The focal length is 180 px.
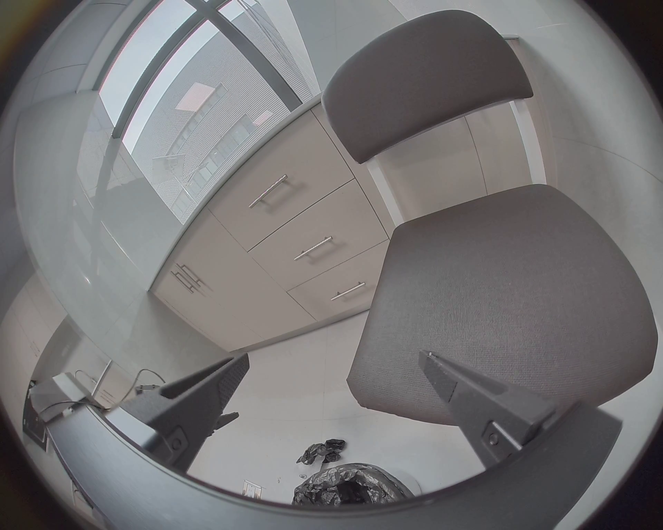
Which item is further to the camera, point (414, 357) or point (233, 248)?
point (233, 248)

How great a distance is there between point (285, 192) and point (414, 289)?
0.439 meters

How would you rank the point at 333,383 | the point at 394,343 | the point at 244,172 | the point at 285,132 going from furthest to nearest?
the point at 333,383, the point at 244,172, the point at 285,132, the point at 394,343

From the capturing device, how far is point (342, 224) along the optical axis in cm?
54.8

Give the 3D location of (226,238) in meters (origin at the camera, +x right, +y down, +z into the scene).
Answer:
(-0.379, -0.098, 0.585)

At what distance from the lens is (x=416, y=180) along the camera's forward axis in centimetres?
45.6

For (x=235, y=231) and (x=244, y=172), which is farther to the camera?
(x=235, y=231)

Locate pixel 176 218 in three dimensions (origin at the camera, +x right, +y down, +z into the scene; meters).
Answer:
(-1.228, -0.374, 1.115)

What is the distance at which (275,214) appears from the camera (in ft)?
1.745

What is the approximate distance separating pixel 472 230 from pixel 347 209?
0.353 m

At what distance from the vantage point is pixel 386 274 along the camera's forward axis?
0.294m

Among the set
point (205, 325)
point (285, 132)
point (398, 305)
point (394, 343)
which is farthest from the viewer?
point (205, 325)

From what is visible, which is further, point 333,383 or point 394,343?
point 333,383

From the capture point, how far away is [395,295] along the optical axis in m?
0.243

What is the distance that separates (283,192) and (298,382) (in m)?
0.799

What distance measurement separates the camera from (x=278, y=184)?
46.0cm

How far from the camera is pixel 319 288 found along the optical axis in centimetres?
70.3

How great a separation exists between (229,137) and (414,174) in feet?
3.312

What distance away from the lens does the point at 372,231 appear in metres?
0.558

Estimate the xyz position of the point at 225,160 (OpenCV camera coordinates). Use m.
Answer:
(-0.634, -0.628, 0.878)

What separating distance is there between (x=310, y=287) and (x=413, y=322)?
54.0cm

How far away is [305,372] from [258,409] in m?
0.337

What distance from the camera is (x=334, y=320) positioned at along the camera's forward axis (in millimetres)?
902
